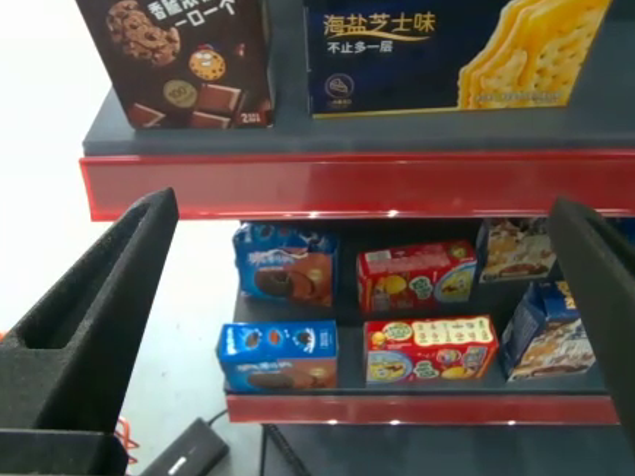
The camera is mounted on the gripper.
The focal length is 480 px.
**From where this photo was taken, how far away is the surface at (x=459, y=285)?
A) 1909 mm
B) 1089 mm
C) 621 mm
D) 3346 mm**
C) 621 mm

**Tell me if the surface at (x=507, y=57) is beyond 120 mm from the camera.
A) Yes
B) No**
A) Yes

**What's the depth of the surface at (x=498, y=102) in this frame?
A) 282 mm
B) 156 mm**
A) 282 mm

**How far is the surface at (x=453, y=75) from me, looking through this camera?
A) 166 mm
B) 266 mm**
B) 266 mm

**Out of the surface at (x=48, y=403) and the surface at (x=535, y=60), which one is the farther away?
A) the surface at (x=535, y=60)
B) the surface at (x=48, y=403)**
A) the surface at (x=535, y=60)

**distance camera the surface at (x=469, y=75)
A) 136 mm
B) 267 mm**
B) 267 mm

